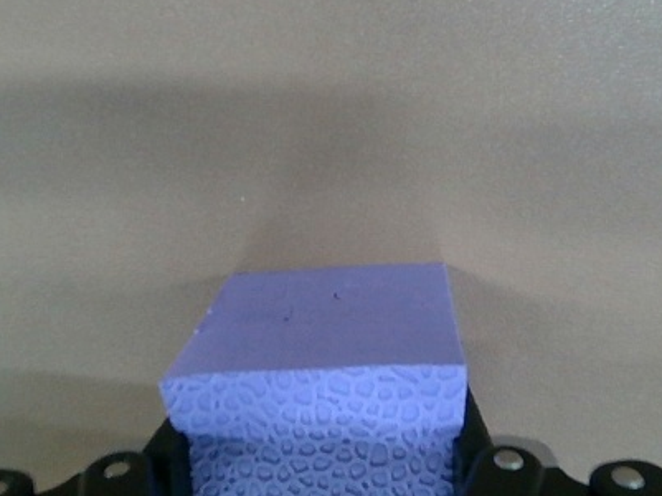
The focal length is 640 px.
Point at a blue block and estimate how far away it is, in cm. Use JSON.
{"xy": [314, 392], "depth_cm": 12.1}
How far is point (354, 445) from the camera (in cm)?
12.3
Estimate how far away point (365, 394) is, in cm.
12.1
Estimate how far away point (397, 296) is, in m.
0.155
